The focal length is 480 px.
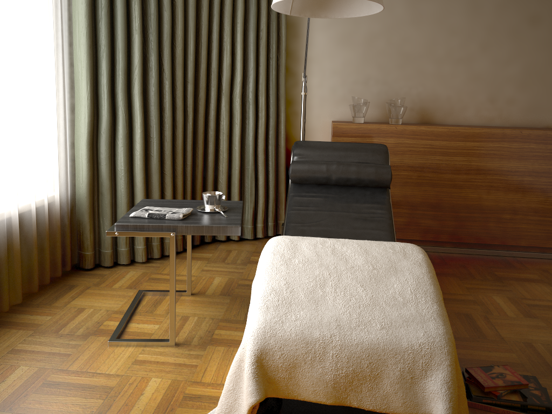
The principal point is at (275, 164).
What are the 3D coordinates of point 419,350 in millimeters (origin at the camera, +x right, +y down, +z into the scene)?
(408, 530, 1356)

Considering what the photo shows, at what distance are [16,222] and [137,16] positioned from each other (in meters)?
1.33

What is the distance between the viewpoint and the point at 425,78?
3.68m

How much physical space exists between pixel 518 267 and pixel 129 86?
275cm

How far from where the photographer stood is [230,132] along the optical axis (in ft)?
11.2

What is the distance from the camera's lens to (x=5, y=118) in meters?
2.15

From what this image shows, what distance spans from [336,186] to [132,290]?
1.26 m

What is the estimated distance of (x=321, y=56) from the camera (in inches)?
147

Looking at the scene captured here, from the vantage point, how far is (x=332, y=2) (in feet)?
6.92

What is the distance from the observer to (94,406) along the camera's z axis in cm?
160

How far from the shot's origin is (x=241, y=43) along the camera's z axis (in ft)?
10.8

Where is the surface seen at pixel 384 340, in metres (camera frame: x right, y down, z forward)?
(0.31, 0.51, 1.38)

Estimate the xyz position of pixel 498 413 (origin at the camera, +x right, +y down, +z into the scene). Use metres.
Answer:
(0.76, 0.85, 1.63)

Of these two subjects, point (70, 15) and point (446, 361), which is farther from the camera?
point (70, 15)

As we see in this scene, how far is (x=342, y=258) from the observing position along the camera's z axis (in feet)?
5.51

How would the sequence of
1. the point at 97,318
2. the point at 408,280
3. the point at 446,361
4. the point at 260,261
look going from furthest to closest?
the point at 97,318 → the point at 260,261 → the point at 408,280 → the point at 446,361

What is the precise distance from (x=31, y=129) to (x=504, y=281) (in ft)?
9.10

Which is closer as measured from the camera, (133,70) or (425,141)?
(133,70)

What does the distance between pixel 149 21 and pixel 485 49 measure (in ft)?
8.09

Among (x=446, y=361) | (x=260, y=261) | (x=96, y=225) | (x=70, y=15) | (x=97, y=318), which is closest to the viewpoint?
(x=446, y=361)

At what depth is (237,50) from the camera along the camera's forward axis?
3313 millimetres

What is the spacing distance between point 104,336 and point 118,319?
161mm

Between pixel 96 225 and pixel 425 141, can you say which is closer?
pixel 96 225
